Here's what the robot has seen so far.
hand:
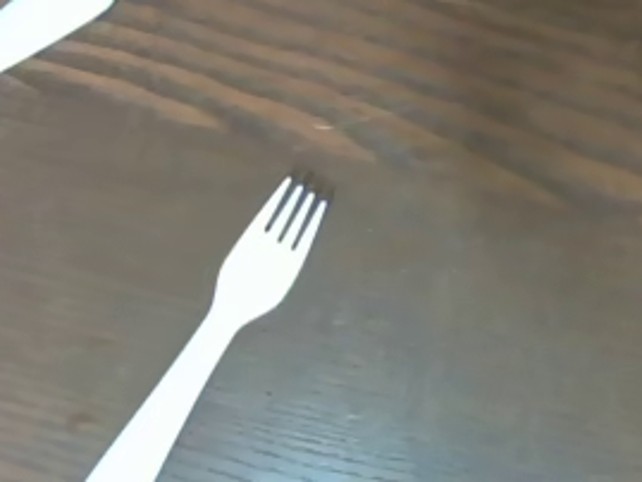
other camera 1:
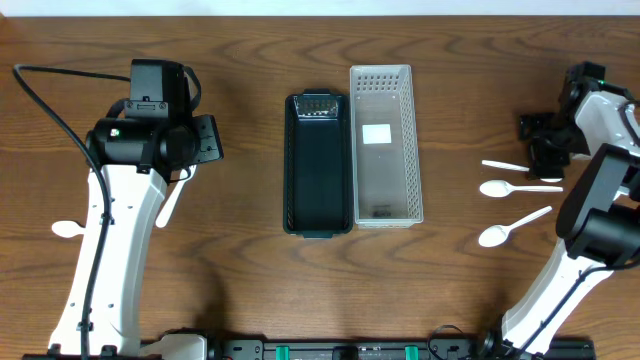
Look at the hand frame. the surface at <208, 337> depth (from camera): 12.3 inches
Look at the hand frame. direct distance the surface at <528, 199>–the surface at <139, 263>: 6.0 inches
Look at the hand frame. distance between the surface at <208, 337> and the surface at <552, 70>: 6.7 inches
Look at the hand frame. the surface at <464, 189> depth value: 11.9 inches
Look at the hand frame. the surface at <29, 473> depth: 12.5 inches
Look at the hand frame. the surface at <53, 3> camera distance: 12.8 inches
